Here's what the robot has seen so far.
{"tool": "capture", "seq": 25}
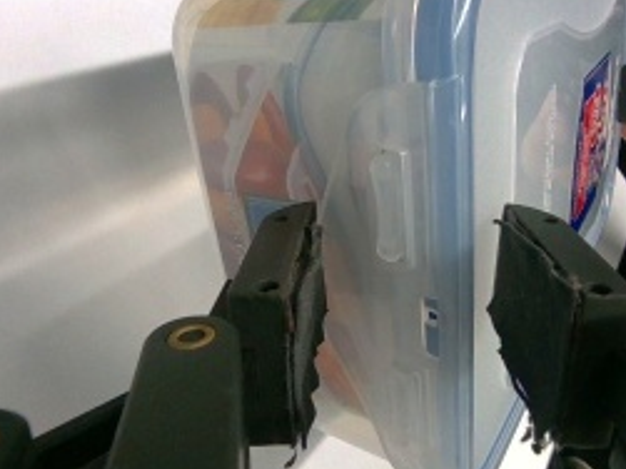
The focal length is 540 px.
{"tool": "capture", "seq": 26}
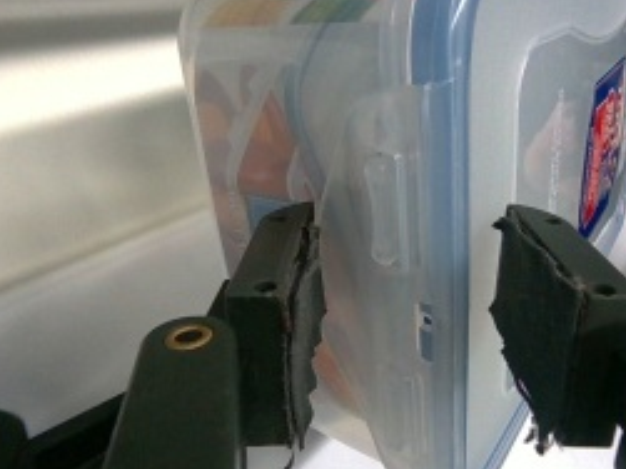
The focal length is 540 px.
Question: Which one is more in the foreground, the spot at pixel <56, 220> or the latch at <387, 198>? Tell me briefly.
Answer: The latch at <387, 198> is nearer the lens.

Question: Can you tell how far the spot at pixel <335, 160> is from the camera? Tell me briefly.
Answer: About 0.099 metres from the camera.

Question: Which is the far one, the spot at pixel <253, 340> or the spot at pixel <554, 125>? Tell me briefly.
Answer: The spot at pixel <554, 125> is the more distant one.

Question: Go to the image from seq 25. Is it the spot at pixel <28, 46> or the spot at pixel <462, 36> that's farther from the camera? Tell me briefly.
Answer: The spot at pixel <28, 46> lies farther out.

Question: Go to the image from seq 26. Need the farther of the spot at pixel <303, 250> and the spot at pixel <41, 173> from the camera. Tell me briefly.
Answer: the spot at pixel <41, 173>

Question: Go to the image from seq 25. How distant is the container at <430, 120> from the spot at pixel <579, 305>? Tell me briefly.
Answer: Roughly 0.036 metres.

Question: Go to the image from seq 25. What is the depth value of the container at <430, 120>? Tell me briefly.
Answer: Close to 0.085 metres.

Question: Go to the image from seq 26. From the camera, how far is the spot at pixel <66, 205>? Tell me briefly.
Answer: That's 0.180 metres.

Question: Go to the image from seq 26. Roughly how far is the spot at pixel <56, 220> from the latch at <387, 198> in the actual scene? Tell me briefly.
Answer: approx 0.124 metres

